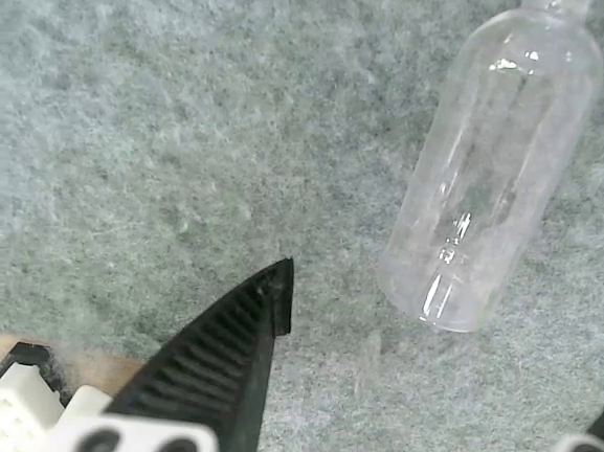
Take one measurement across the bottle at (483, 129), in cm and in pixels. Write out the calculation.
Actual size ~ 5.3 cm
Opposite edges: (438, 110), (565, 165)
Size in the image = sqrt((565 - 438)**2 + (165 - 110)**2) = 138 px
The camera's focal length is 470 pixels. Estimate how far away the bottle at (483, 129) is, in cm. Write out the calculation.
Distance from the camera = focal length * actual size / size in the image = 470 * 5.3 / 138 = 18.1 cm
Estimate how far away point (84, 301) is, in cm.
19.1
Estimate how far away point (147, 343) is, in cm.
19.9
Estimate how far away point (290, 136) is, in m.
0.17
